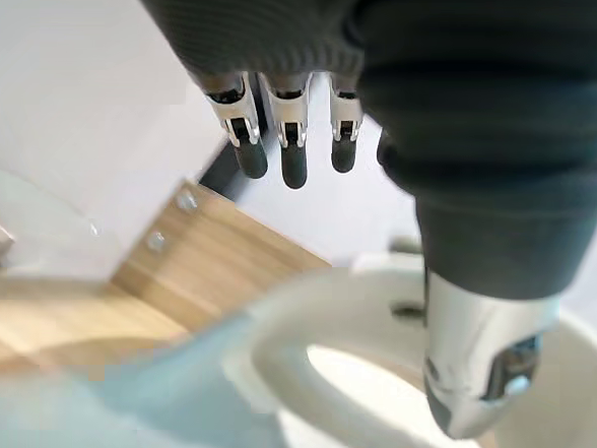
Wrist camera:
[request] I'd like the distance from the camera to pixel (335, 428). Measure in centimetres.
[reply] 11.9
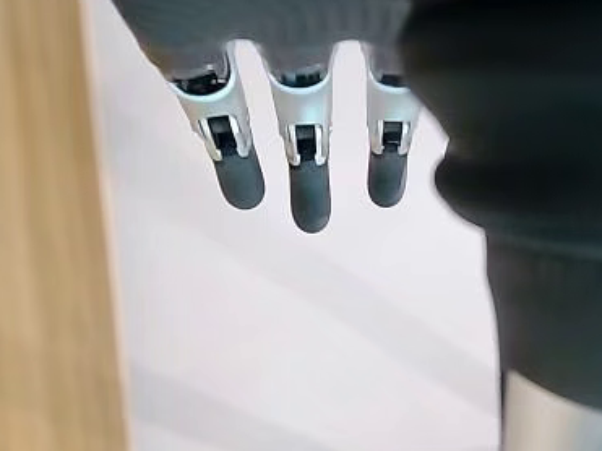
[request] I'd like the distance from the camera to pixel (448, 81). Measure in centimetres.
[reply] 6.5
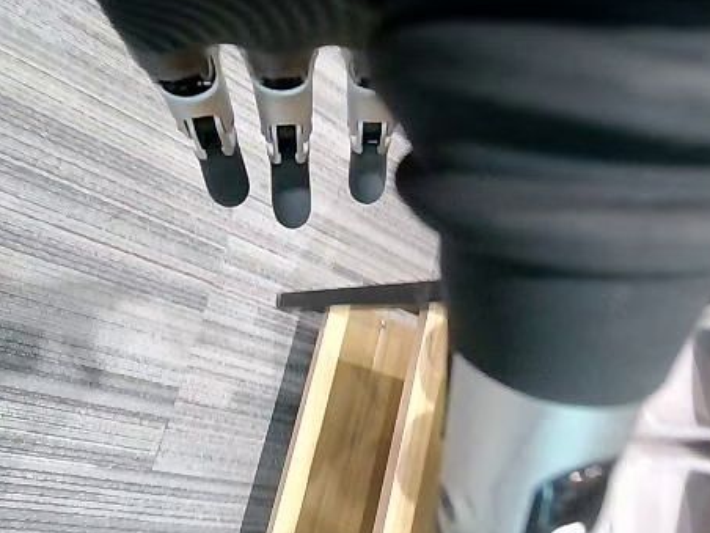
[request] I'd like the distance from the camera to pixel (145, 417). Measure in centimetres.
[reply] 53.0
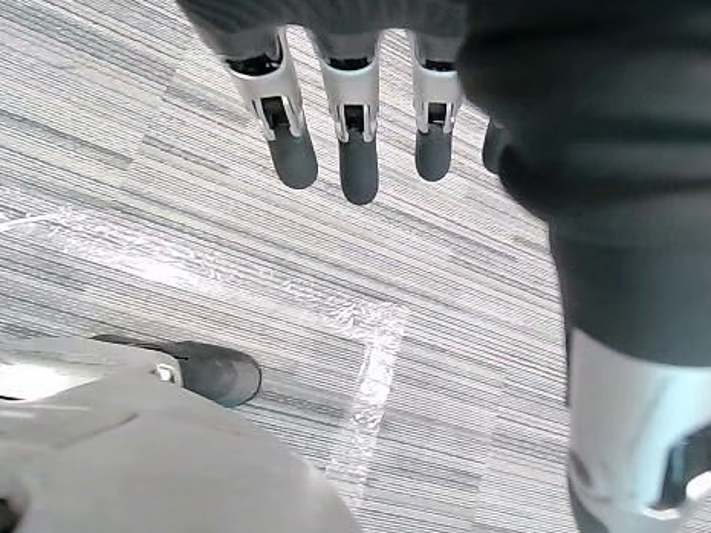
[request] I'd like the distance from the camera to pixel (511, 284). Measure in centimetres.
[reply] 63.1
